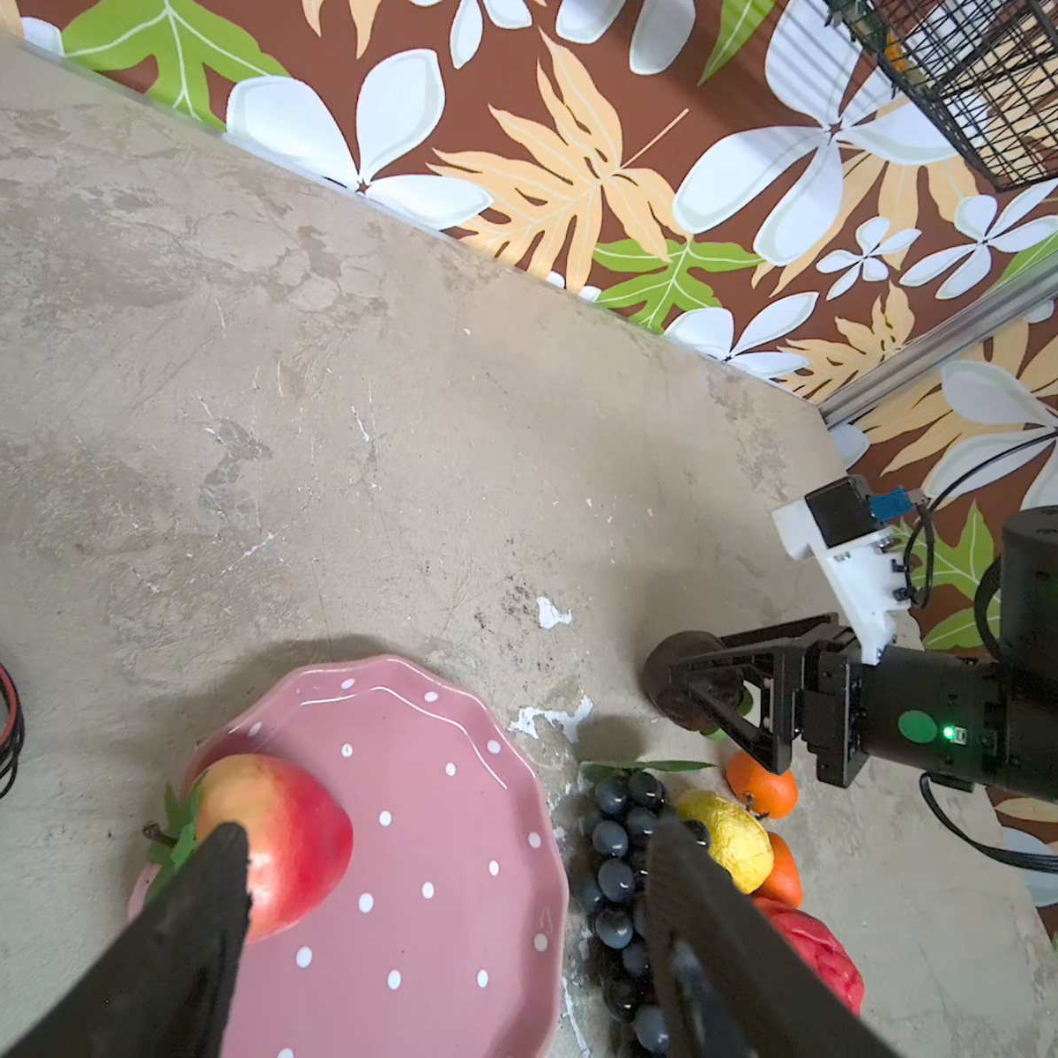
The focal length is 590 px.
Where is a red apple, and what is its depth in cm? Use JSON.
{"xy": [256, 791], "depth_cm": 21.2}
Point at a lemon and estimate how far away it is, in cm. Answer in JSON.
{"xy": [744, 853], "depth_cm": 33.4}
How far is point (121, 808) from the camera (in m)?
0.240
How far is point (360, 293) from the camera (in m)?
0.442
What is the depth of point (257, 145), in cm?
48.2
